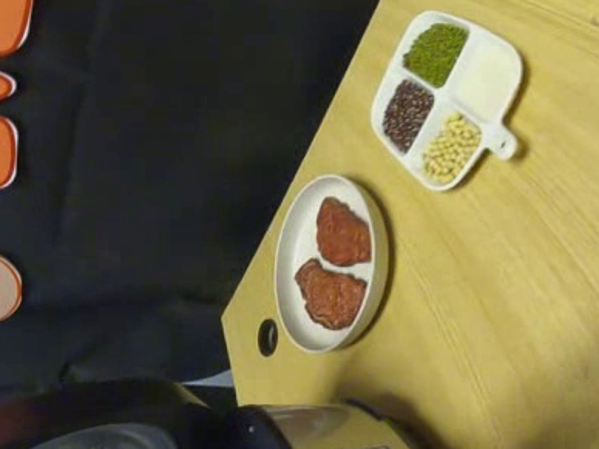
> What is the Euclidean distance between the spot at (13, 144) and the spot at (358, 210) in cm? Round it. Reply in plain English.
Between the spot at (13, 144) and the spot at (358, 210), the distance is 43 centimetres.
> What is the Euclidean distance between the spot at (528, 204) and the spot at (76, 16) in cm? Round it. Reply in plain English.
Between the spot at (528, 204) and the spot at (76, 16), the distance is 49 centimetres.
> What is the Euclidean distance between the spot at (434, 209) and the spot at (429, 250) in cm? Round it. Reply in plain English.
Between the spot at (434, 209) and the spot at (429, 250), the distance is 4 centimetres.
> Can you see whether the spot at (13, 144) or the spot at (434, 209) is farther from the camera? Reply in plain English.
Ranking the spot at (13, 144) and the spot at (434, 209) by depth, the farther comes out as the spot at (13, 144).
